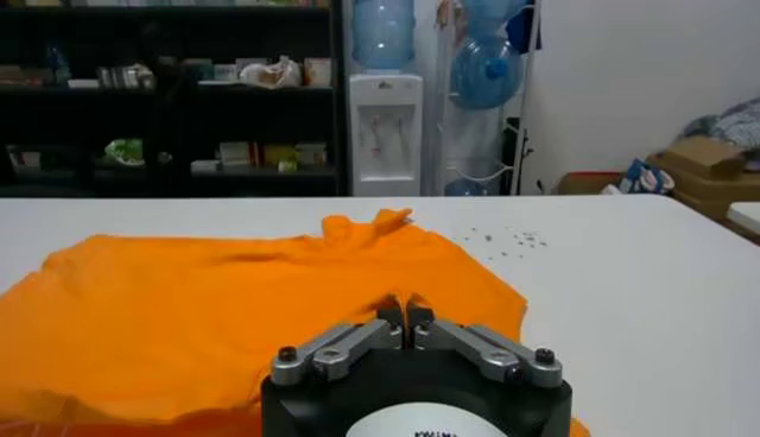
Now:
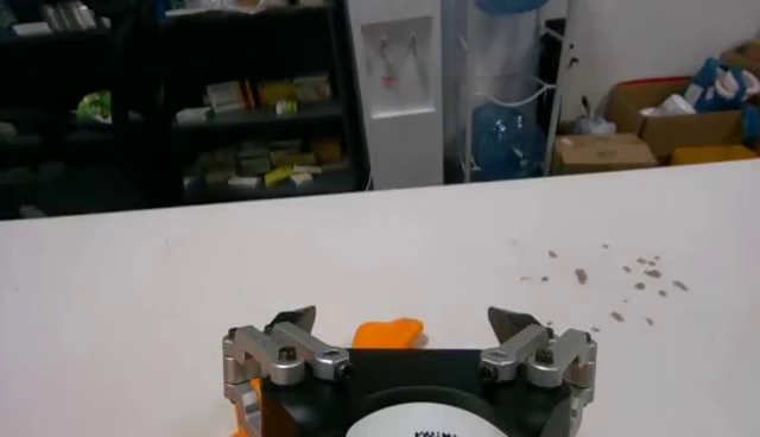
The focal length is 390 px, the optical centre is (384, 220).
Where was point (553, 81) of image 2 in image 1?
[512, 164]
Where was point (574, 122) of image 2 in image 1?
hidden
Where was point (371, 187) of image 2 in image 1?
hidden
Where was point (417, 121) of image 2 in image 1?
[398, 187]
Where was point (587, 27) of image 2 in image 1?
[540, 127]
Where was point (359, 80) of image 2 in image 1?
[352, 148]
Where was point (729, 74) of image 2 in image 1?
[650, 172]
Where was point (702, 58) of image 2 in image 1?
[630, 159]
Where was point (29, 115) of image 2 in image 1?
[66, 150]
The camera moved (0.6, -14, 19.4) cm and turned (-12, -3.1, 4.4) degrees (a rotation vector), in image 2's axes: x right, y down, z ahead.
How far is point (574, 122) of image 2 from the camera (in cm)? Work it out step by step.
In image 1: hidden, so can't triangulate
Depth by eye ≈ 171.6 cm
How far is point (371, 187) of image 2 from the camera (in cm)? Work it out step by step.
In image 1: hidden, so can't triangulate
Depth by eye ≈ 166.2 cm
